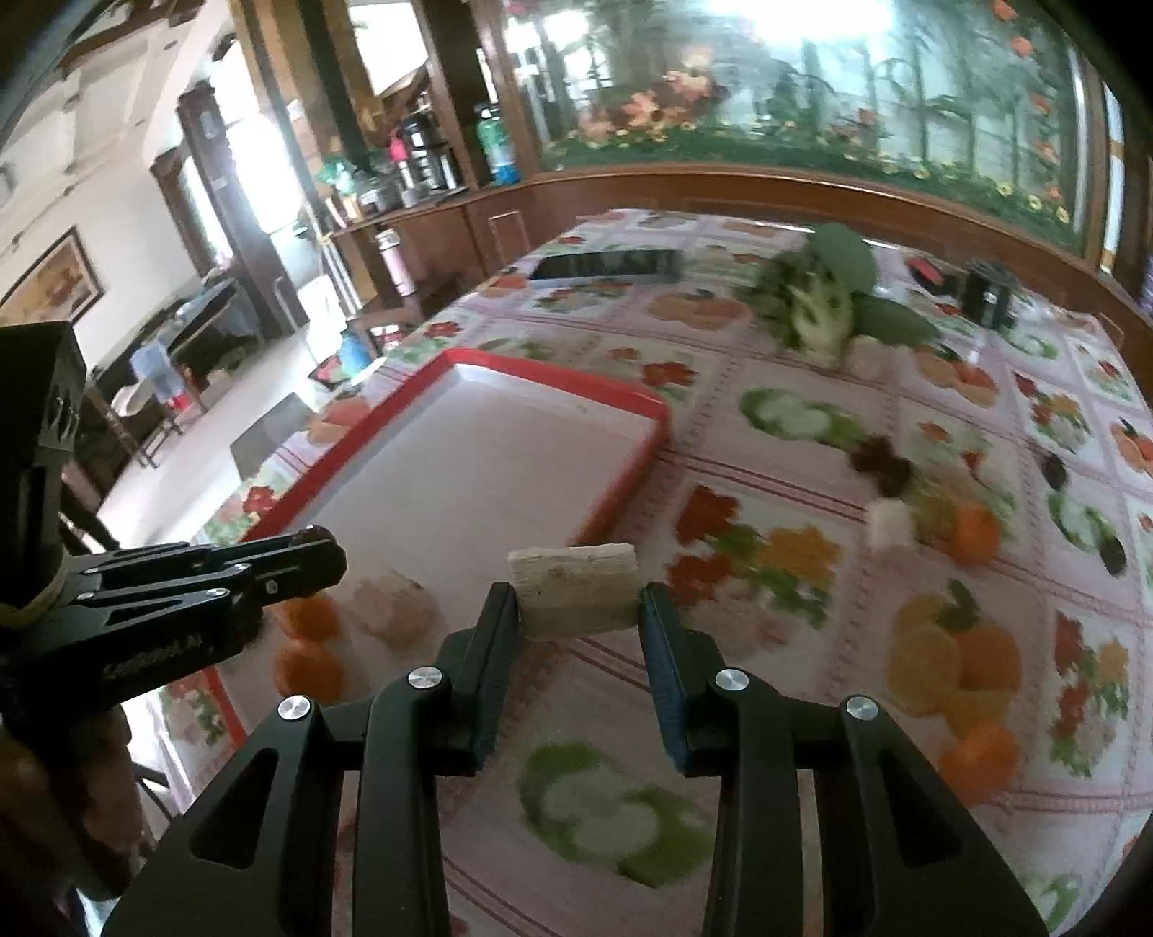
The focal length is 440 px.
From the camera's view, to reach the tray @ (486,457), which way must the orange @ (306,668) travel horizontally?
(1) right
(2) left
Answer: 1
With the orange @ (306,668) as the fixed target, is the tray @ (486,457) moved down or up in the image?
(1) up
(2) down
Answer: 2
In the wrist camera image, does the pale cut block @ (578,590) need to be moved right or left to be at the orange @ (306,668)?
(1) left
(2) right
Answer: 1
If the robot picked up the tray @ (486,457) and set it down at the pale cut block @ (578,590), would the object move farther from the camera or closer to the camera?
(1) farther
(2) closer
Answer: 2
